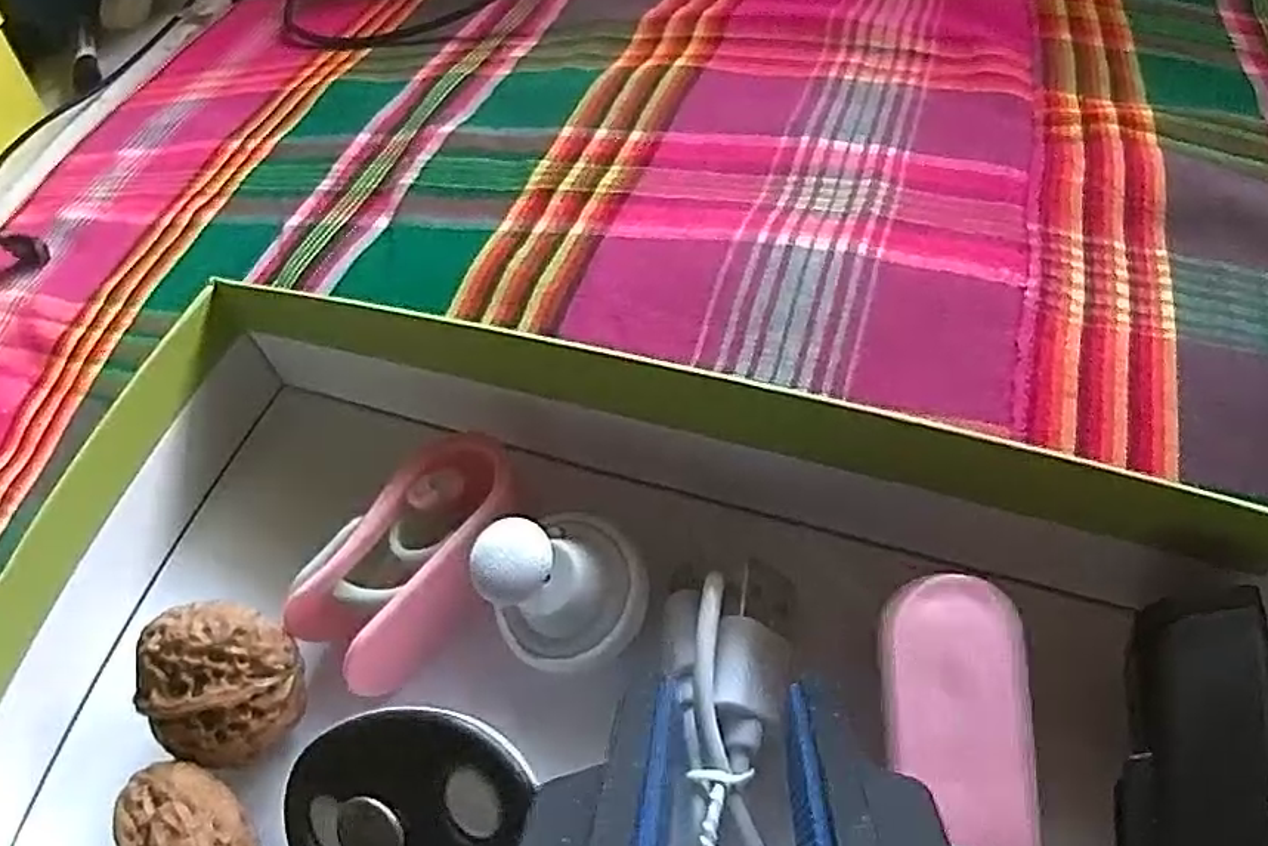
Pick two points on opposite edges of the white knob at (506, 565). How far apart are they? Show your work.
Actual size: about 1.3 cm
Opposite edges: (479, 593), (543, 528)
Size in the image = sqrt((543 - 479)^2 + (593 - 528)^2) = 91 px
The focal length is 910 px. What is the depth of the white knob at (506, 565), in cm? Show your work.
Depth = focal length * actual size / size in the image = 910 * 1.3 / 91 = 13.0 cm
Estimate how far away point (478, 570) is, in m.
0.124
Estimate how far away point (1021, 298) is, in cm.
18.0
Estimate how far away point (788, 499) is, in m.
0.146
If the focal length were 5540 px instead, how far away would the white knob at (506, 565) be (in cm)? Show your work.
Depth = focal length * actual size / size in the image = 5540 * 1.3 / 91 = 79.1 cm
